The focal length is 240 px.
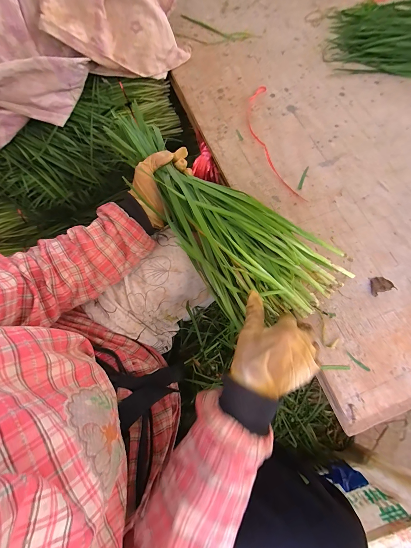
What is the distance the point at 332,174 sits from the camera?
0.48 m

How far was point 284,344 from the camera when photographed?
0.850ft

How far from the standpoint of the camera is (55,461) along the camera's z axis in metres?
0.19

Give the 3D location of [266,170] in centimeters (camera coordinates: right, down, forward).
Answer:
(11.9, -20.3, 47.8)

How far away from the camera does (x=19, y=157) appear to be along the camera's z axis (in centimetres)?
58.0

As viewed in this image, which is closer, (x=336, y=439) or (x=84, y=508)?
(x=84, y=508)

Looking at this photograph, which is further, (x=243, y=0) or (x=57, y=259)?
(x=243, y=0)

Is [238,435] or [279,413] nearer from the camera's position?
[238,435]

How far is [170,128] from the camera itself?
2.235 ft

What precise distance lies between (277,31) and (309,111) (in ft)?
0.90

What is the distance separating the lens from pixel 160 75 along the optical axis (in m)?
0.56

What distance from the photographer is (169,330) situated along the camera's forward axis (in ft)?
1.52

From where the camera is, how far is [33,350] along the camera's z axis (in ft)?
0.73

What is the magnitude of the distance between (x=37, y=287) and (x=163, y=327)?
0.21 metres

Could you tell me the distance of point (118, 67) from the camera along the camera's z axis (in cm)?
51.6

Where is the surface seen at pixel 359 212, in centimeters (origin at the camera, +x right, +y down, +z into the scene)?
(28.4, -11.4, 44.9)

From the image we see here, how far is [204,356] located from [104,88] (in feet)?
2.27

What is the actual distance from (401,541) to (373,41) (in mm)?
922

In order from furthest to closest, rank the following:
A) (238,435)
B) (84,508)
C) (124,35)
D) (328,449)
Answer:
(328,449), (124,35), (238,435), (84,508)

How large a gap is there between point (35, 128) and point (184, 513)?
72.9 cm

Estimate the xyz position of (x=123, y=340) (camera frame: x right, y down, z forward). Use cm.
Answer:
(-13.2, 10.7, 39.0)

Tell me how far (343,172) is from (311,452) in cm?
68.0

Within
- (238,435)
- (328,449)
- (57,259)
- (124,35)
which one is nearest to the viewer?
(238,435)
